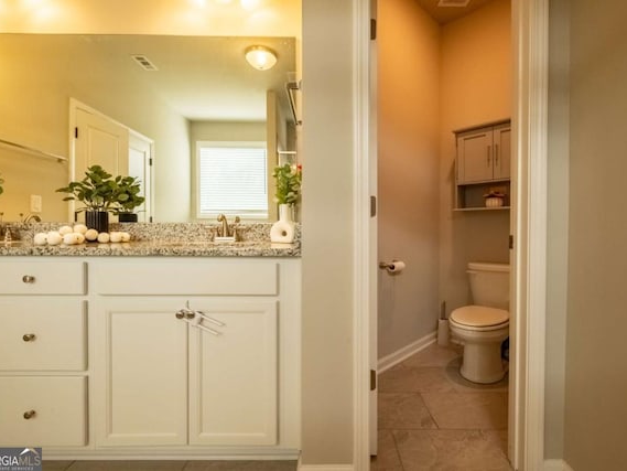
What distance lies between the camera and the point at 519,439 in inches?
47.6

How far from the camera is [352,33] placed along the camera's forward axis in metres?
1.16

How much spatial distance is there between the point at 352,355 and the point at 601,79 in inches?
52.0

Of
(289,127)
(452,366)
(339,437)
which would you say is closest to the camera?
(339,437)

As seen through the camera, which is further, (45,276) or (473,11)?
(473,11)

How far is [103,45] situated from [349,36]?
60.1 inches

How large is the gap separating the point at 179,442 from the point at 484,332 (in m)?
1.76

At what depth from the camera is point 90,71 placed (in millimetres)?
1794

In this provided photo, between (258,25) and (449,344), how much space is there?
2755 millimetres

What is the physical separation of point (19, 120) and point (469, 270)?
3.21 m

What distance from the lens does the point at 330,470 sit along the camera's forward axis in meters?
1.19

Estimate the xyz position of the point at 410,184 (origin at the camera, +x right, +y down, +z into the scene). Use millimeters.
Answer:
(795, -413, 2432)

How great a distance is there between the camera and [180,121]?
70.9 inches

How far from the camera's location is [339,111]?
117 cm

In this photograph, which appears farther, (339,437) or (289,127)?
(289,127)

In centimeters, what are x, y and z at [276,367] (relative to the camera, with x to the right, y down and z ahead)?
(-15, 54, 125)

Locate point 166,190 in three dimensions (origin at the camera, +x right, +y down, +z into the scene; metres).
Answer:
(-0.86, -0.27, 1.80)

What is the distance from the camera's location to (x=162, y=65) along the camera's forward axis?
70.3 inches

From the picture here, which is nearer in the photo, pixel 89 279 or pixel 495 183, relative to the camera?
pixel 89 279

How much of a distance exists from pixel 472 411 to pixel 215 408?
1.40m

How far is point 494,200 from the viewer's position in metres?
2.35

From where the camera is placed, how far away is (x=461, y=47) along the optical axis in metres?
2.58

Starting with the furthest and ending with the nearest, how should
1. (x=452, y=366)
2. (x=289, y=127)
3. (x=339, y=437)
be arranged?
(x=452, y=366) → (x=289, y=127) → (x=339, y=437)
